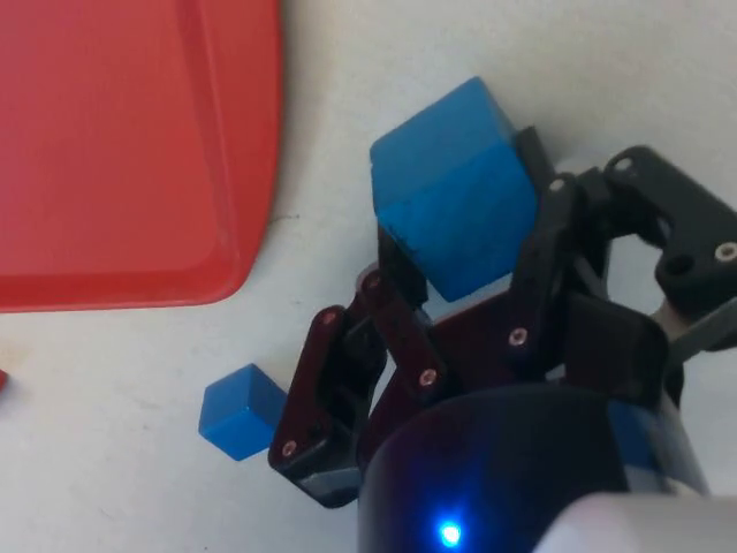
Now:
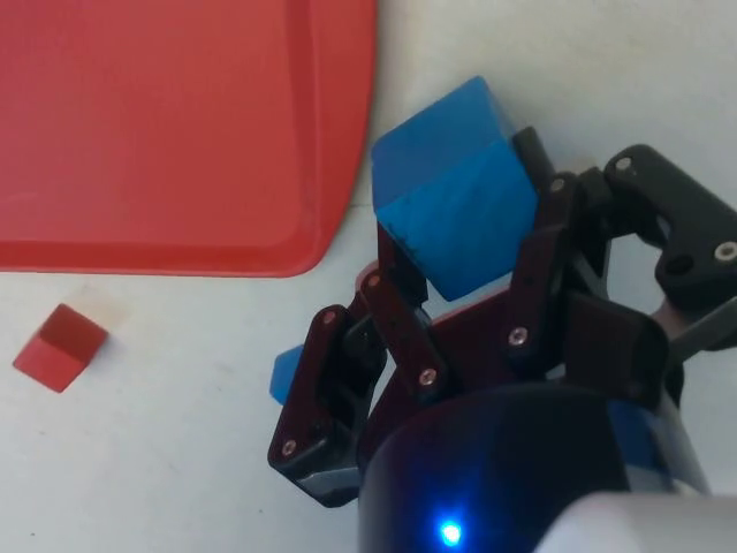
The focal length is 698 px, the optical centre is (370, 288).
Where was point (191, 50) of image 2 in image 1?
[65, 50]
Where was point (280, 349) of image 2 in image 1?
[209, 380]
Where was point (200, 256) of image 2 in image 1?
[103, 287]
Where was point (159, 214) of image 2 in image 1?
[49, 242]
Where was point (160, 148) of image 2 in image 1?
[41, 166]
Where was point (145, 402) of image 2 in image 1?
[60, 447]
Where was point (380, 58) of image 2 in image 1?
[292, 51]
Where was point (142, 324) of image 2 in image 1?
[45, 364]
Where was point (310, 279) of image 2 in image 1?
[235, 303]
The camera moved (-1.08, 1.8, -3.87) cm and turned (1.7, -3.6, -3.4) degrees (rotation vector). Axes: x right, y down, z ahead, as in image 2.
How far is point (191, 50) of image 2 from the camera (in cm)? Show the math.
Same point in image 1: (65, 50)
Lens distortion: small
Without the rotation = (65, 50) rotated by (-1.7, 3.6, 3.4) degrees = (132, 63)
Disparity in x = 132 - 191 = -59 px
Pixels from centre = 132 - 370 = -238 px
Depth = (focal length · move right - pixels from centre · move ahead) / disparity = (698 · (-1.08) - (-238) · (-3.87)) / (-59) = (-753.84 - 921.06) / (-59) = -1674.9 / (-59) = 28.4 cm
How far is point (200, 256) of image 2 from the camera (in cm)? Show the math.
Same point in image 1: (103, 287)
Lens distortion: small
Without the rotation = (103, 287) rotated by (-1.7, 3.6, 3.4) degrees = (152, 293)
Disparity in x = 152 - 200 = -48 px
Pixels from centre = 152 - 370 = -218 px
Depth = (focal length · move right - pixels from centre · move ahead) / disparity = (698 · (-1.08) - (-218) · (-3.87)) / (-48) = (-753.84 - 843.66) / (-48) = -1597.5 / (-48) = 33.3 cm
